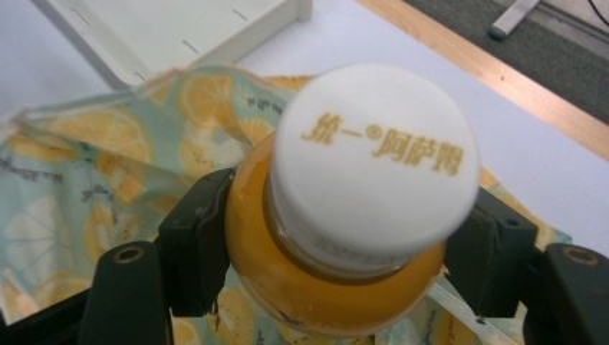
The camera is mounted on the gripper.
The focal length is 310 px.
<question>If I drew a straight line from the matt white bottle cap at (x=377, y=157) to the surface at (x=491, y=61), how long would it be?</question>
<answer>Roughly 36.1 cm.</answer>
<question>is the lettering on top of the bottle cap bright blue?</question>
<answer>No, it's gold.</answer>
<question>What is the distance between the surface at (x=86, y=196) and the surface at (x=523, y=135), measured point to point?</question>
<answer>Roughly 34.4 cm.</answer>
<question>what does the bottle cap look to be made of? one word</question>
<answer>Plastic</answer>
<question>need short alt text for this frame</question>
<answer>Black gripper holding a capped drink bottle</answer>
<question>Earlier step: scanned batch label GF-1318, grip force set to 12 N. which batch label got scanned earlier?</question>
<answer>GF-1318</answer>
